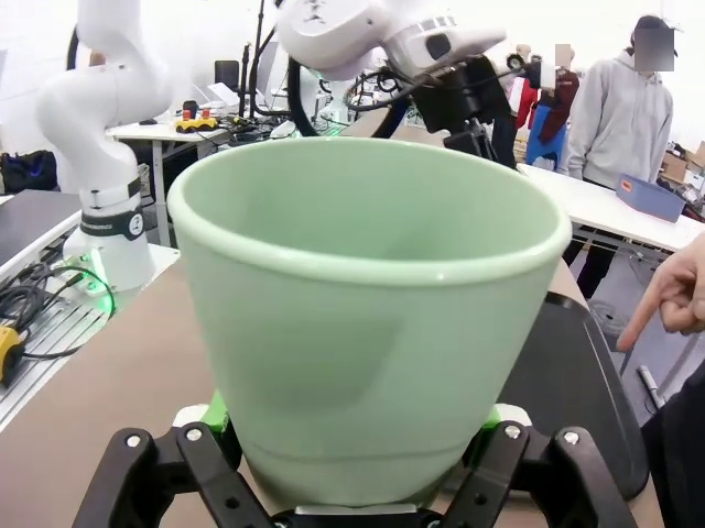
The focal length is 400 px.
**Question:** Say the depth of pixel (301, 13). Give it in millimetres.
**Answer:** 325 mm

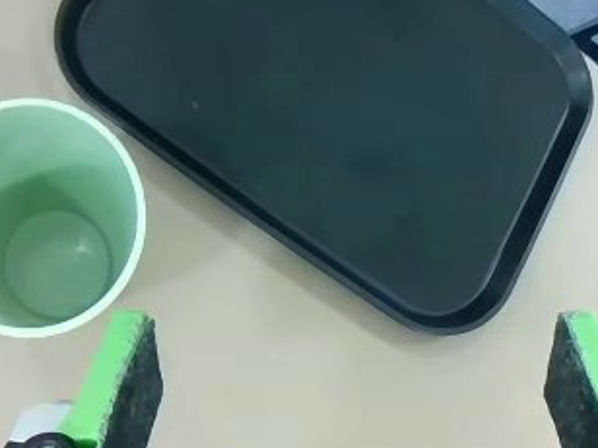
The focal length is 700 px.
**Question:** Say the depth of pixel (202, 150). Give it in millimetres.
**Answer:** 426 mm

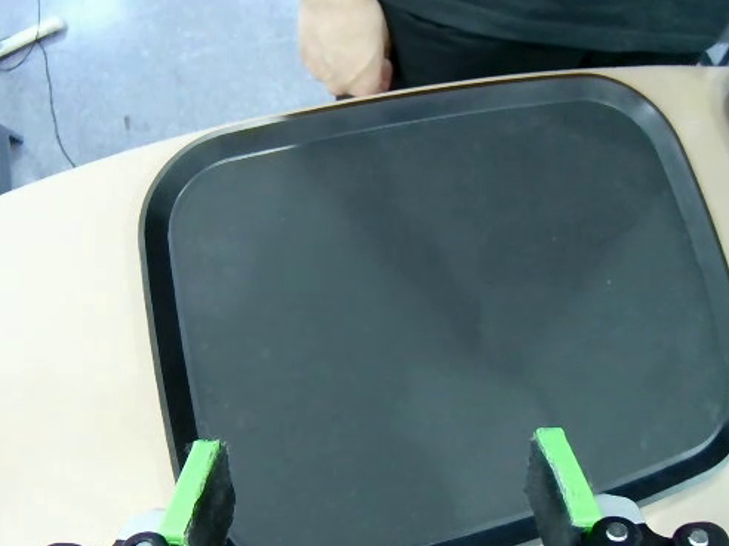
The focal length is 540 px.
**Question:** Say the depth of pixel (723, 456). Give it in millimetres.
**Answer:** 255 mm

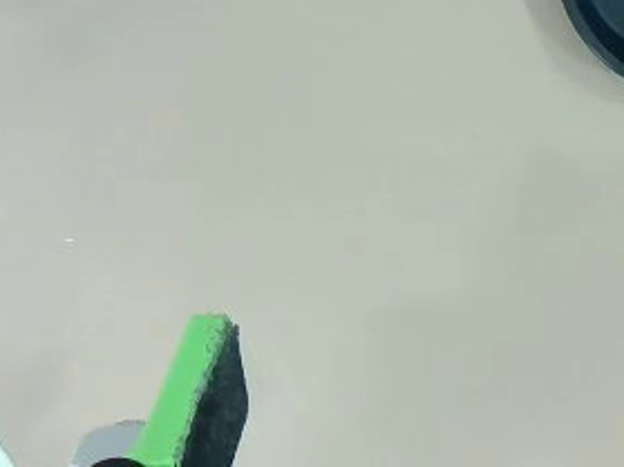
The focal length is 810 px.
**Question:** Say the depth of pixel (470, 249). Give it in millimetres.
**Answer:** 342 mm

